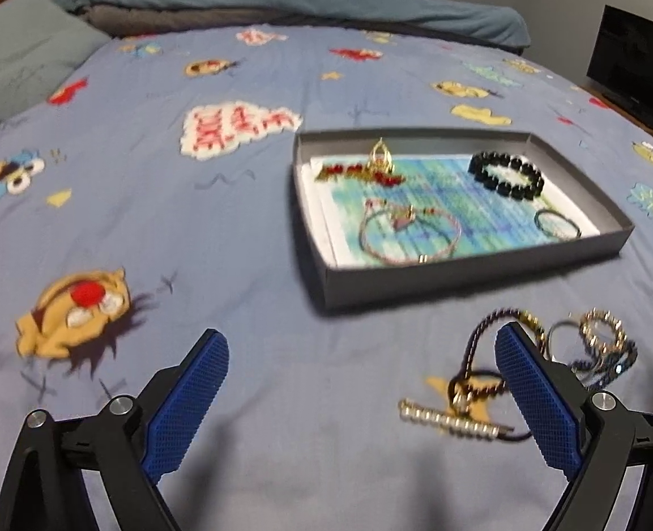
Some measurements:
**Question:** What's the z-distance of pixel (148, 301) from the camera? Tell me briefly.
**Answer:** 8.4 inches or so.

**Question:** At what distance from the camera does pixel (344, 386) appear? Tell me briefly.
**Answer:** Somewhere near 7.0 inches.

**Question:** Distance from pixel (148, 301) to pixel (407, 102)? Tell me briefly.
**Answer:** They're about 17.9 inches apart.

**Question:** In the actual world, pixel (298, 106) is how far from pixel (114, 343)? Tell me briefly.
**Answer:** Looks like 15.2 inches.

